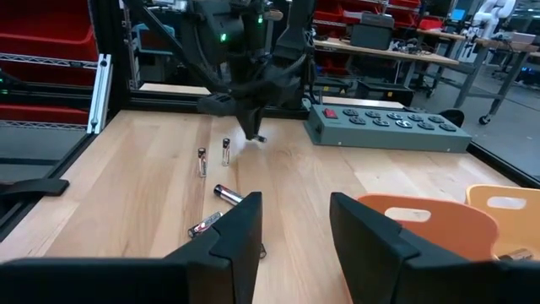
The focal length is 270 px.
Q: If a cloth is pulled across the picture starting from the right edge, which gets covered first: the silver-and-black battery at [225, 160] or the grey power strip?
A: The grey power strip.
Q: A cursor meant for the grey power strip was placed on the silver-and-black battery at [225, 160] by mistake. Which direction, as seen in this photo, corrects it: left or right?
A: Right.
